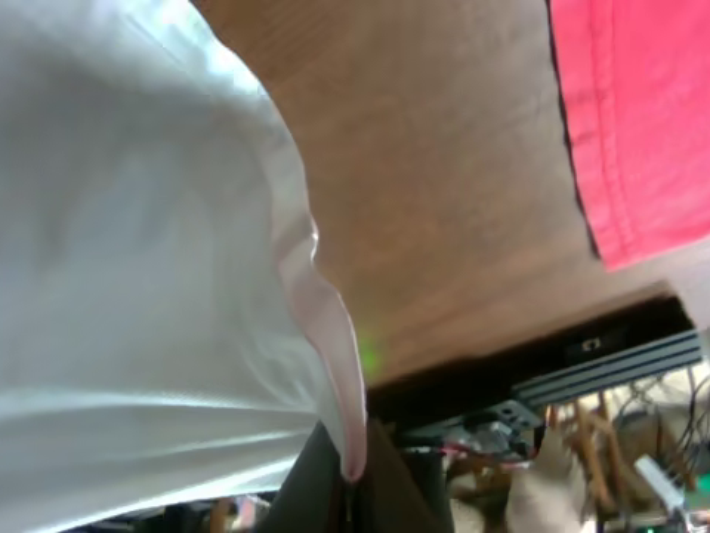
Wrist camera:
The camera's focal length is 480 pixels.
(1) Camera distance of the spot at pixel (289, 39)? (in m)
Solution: 0.124 m
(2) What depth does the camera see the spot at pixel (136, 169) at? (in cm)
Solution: 15.2 cm
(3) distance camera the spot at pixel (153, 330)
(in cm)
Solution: 19.8 cm
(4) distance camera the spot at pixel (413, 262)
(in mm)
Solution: 208 mm
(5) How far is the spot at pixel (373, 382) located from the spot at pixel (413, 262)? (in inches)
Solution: 5.1 in
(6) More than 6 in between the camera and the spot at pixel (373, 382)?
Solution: yes
